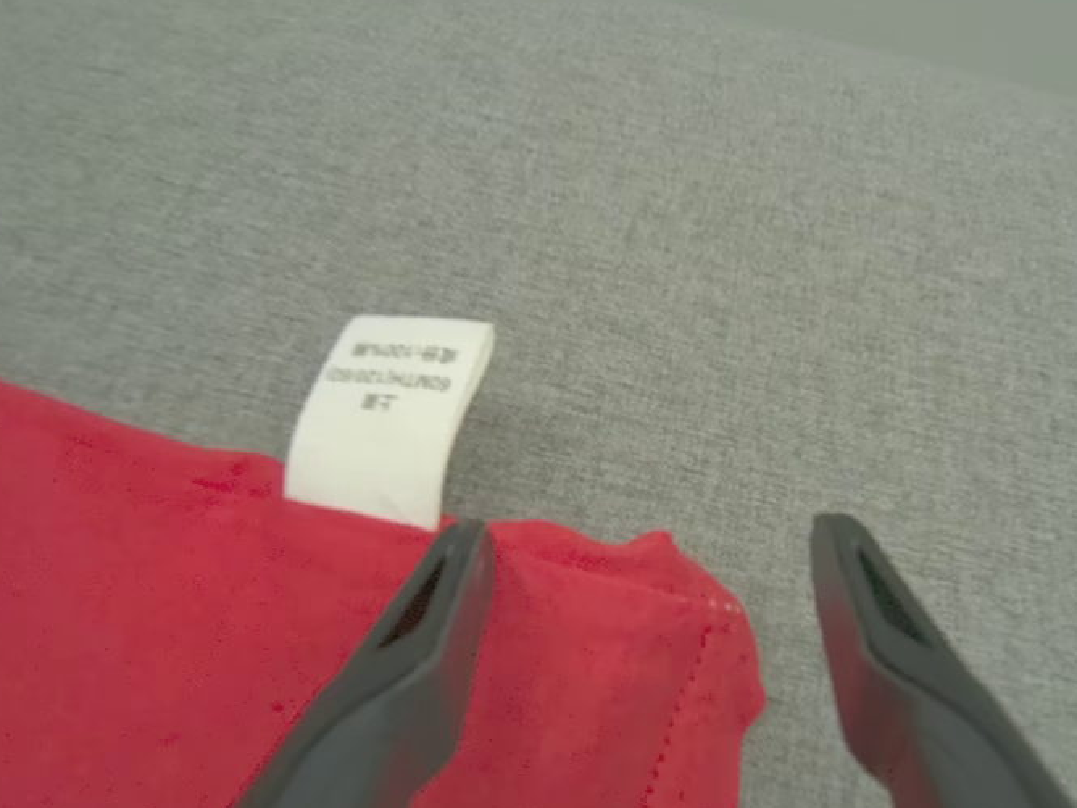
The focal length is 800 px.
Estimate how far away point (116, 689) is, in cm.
11.5
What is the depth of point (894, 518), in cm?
14.8
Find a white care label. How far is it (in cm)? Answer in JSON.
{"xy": [390, 416], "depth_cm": 11.9}
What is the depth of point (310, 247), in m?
0.163
